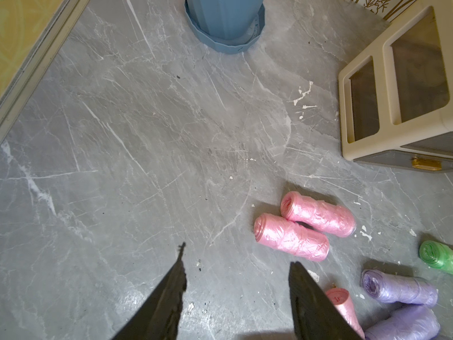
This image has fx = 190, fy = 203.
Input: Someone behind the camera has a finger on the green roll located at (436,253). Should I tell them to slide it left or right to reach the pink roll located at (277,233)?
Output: left
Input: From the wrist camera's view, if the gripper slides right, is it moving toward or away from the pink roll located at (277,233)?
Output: toward
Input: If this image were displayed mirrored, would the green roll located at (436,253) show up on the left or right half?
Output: left
